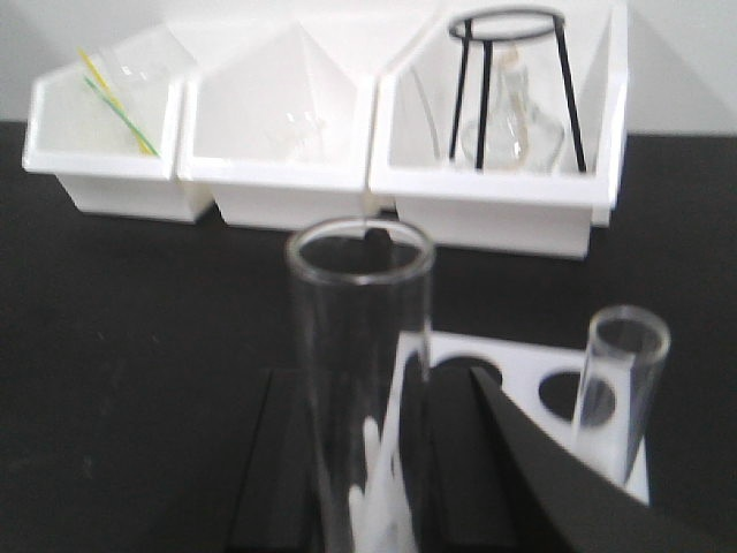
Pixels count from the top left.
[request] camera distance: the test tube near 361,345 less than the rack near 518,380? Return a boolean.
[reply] True
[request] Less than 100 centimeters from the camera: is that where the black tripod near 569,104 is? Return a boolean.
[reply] True
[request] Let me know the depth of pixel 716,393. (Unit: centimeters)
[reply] About 29.0 centimeters
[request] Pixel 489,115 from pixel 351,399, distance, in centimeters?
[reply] About 37.1 centimeters
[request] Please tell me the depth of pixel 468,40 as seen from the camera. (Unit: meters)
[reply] About 0.396 meters
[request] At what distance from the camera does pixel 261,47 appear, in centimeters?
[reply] About 52.3 centimeters
